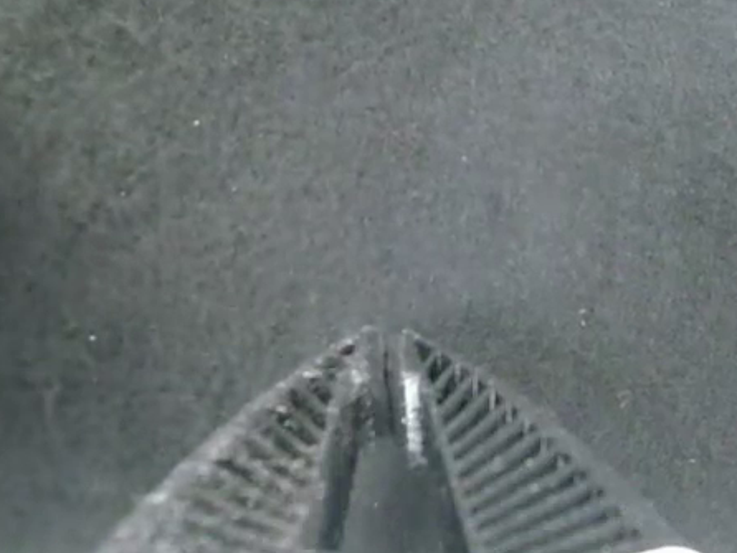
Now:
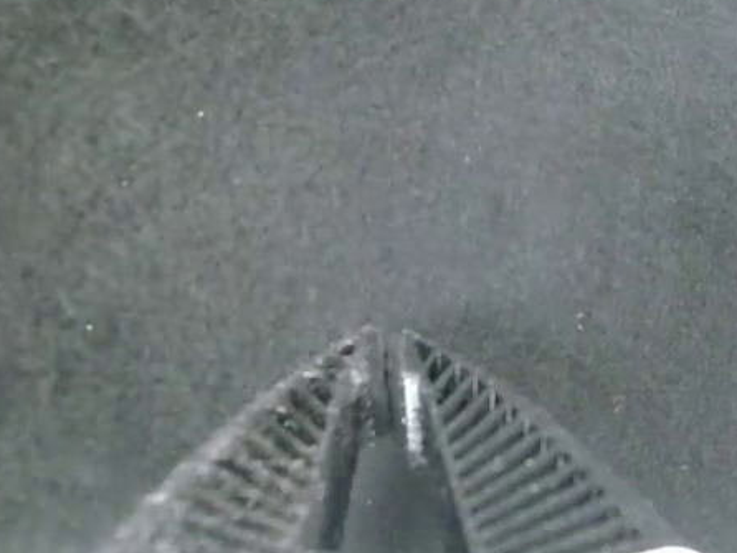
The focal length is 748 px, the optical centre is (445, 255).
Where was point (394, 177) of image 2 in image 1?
[391, 179]
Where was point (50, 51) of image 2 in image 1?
[45, 66]
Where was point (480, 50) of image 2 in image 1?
[474, 49]
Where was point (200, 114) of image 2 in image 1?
[196, 123]
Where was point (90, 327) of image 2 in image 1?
[93, 338]
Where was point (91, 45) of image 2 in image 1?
[86, 58]
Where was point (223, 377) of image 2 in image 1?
[227, 383]
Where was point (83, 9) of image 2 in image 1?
[77, 22]
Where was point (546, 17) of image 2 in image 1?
[539, 13]
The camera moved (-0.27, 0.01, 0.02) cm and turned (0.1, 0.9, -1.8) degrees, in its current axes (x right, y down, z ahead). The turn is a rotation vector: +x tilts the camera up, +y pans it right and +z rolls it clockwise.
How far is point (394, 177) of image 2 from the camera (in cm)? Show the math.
Same point in image 1: (391, 179)
Lens distortion: small
Without the rotation = (391, 179) rotated by (-0.1, -0.9, 1.8) degrees = (382, 178)
Shift in x = 382 - 394 = -12 px
Pixels from centre = 382 - 445 = -63 px
Depth = (focal length * move right - pixels from centre * move ahead) / shift = (748 * (-0.27) - (-63) * 0.02) / (-12) = (-201.96 - (-1.26)) / (-12) = -200.7 / (-12) = 16.7 cm
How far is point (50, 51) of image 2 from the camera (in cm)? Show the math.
Same point in image 1: (45, 66)
Lens distortion: small
Without the rotation = (45, 66) rotated by (-0.1, -0.9, 1.8) degrees = (36, 53)
Shift in x = 36 - 50 = -14 px
Pixels from centre = 36 - 445 = -409 px
Depth = (focal length * move right - pixels from centre * move ahead) / shift = (748 * (-0.27) - (-409) * 0.02) / (-14) = (-201.96 - (-8.18)) / (-14) = -193.78 / (-14) = 13.8 cm
